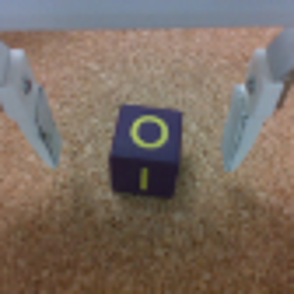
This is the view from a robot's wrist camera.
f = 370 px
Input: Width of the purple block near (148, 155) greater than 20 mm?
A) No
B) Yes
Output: B) Yes
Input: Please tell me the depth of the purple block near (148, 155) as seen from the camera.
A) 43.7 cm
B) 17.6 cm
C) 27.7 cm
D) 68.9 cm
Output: B) 17.6 cm
